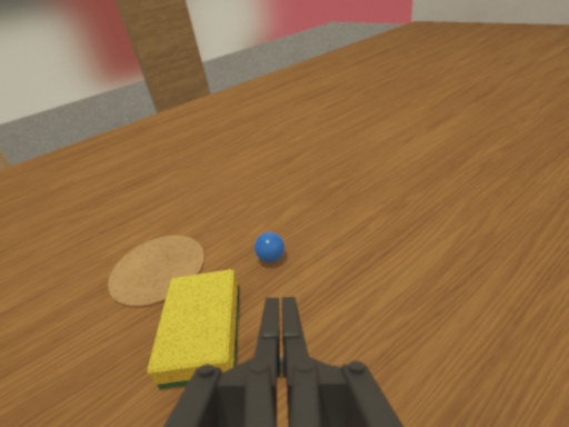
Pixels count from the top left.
Operator: Which sits further from the lens, the ball seen at (269, 247) or pixel (521, 78)?
Robot: pixel (521, 78)
Operator: Of the sponge seen at (196, 327) and the coaster seen at (153, 270), which lies nearer to the camera?
Robot: the sponge
Operator: Based on this photo, what's the distance between pixel (32, 185) and the sponge seen at (196, 327)? A rough figure will do.
Robot: 492 mm
Operator: Report the depth value at pixel (255, 85). A rough figure will do.
Robot: 867 mm
Operator: What is the depth value of pixel (563, 255)? A rough figure will do.
Robot: 310 mm
Operator: Tell me the distance between the camera and pixel (181, 78). A rough figure will do.
Robot: 2541 mm
Operator: Under 1400 mm from the camera, pixel (32, 185)? (yes/no)
Robot: yes
